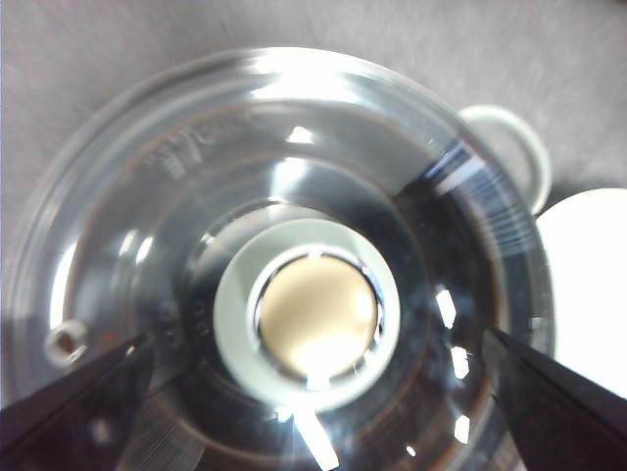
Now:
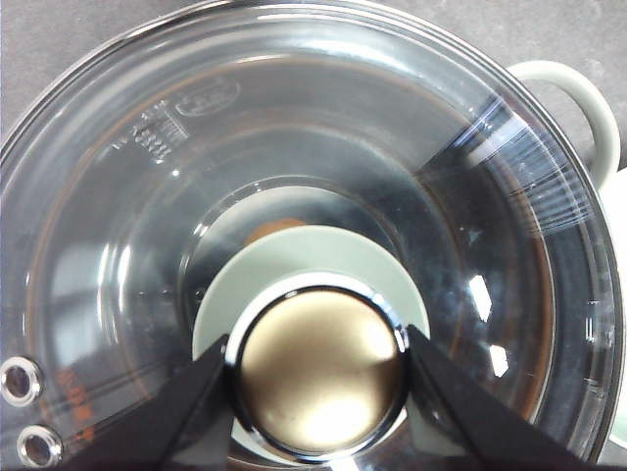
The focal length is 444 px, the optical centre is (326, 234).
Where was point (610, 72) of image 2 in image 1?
[553, 121]
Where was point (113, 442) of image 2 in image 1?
on the gripper
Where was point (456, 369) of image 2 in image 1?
on the gripper
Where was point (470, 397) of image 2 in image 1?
on the gripper
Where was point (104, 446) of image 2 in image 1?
on the gripper
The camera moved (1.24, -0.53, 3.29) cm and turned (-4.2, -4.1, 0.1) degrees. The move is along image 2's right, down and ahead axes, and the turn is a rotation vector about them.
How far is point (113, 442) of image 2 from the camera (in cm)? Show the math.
In image 1: it moves with the camera, so can't triangulate
Depth by eye ≈ 7.4 cm
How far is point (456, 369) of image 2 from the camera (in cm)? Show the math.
In image 1: it moves with the camera, so can't triangulate
Depth by eye ≈ 10.0 cm
